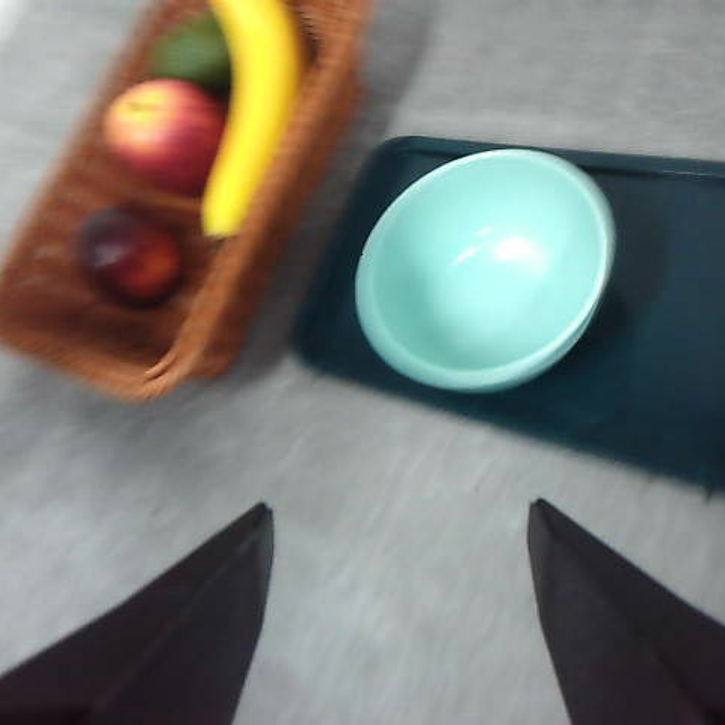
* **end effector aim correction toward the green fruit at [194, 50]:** 136 mm to the left, 100 mm up
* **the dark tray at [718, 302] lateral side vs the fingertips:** Right
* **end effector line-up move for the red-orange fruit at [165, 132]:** 146 mm to the left, 50 mm up
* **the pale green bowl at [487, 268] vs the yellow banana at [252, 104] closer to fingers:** The pale green bowl
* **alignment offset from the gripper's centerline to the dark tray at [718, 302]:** 152 mm to the right, 20 mm down
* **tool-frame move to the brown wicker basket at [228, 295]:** 93 mm to the left, 30 mm down, 258 mm forward
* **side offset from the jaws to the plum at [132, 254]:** 160 mm to the left
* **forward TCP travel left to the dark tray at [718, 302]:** 209 mm
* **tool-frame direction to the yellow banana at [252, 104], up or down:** Up
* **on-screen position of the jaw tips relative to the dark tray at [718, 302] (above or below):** Below
